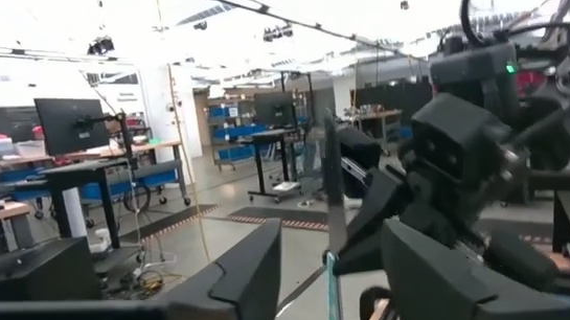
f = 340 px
distance camera pixel column 313, row 50
Give it in m. Leave out the unit.
5.59
is pixel column 300, row 58 more distant from the lens than pixel column 290, row 1
True or false?
True
Tell me how far into the scene pixel column 240, row 3 sits, measured from the camera. Give it in m. Leave out the unit.
3.74
Any idea how far pixel column 300, row 58 is from pixel column 313, row 50? Give it in m. Leave out the unit.
0.24
Pixel column 179, row 15: more than 7 m from the lens or not? True or false?
False
Which is closer to the camera if you compare pixel column 168, row 221 and pixel column 499, row 292?
pixel column 499, row 292
